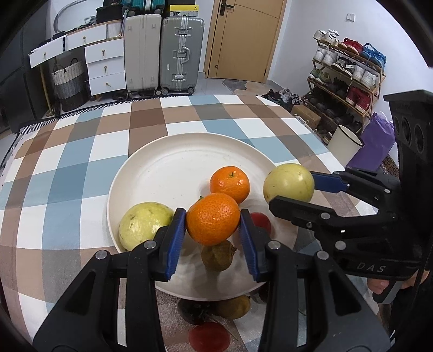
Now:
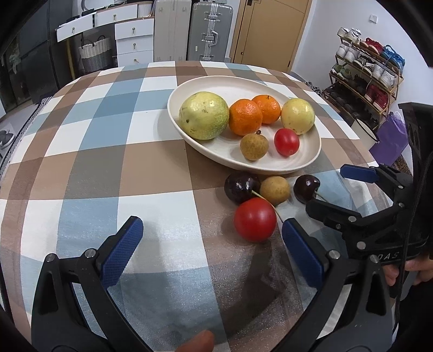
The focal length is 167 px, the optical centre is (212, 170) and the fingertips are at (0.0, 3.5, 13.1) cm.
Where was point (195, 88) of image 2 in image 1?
[145, 160]
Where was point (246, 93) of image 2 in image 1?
[208, 156]
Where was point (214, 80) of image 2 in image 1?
[168, 141]
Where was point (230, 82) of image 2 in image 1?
[187, 142]
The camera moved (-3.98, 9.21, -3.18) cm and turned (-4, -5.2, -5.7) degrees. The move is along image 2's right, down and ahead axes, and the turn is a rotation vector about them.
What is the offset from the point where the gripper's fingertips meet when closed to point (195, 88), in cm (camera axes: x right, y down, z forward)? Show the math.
Match in image 1: (145, 160)
Lens distortion: too large to triangulate
Estimated depth ≈ 23.4 cm
Right of the camera ≈ -2.5 cm
Down from the camera ≈ -12.5 cm
From the fingertips = (right, down, depth) - fingertips = (-2.5, -12.5, 23.4) - (0.0, 3.5, 13.1) = (-2.5, -16.0, 10.3) cm
Between the fingers? no
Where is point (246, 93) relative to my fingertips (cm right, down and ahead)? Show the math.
Match in image 1: (208, 156)
Lens distortion: too large to triangulate
Estimated depth ≈ 26.4 cm
Right of the camera ≈ 6.1 cm
Down from the camera ≈ -13.3 cm
From the fingertips = (right, down, depth) - fingertips = (6.1, -13.3, 26.4) - (0.0, 3.5, 13.1) = (6.1, -16.8, 13.3) cm
Between the fingers? no
